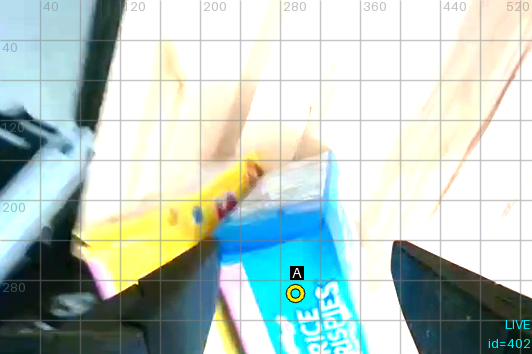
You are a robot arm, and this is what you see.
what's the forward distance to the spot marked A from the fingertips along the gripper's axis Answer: 9mm
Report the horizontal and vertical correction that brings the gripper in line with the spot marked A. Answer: 3mm to the left, 20mm down
